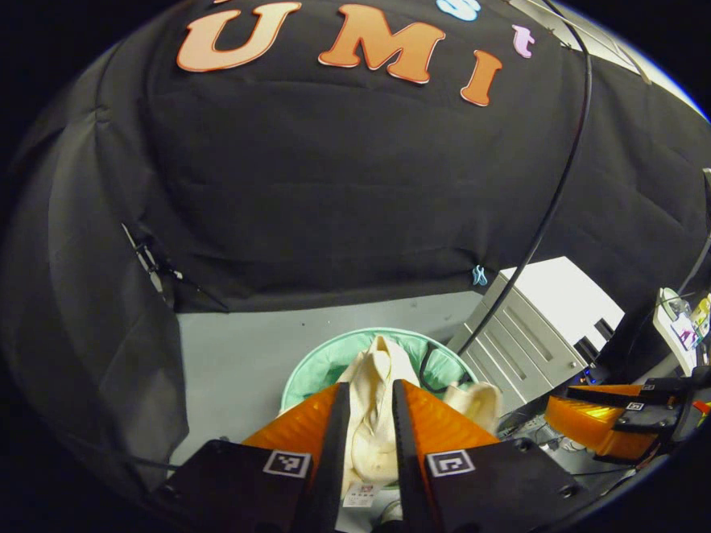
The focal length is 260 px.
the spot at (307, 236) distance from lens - 33 in.
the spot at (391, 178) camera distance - 30 in.
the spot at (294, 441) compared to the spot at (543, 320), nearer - The spot at (294, 441).
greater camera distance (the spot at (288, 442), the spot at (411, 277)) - The spot at (411, 277).
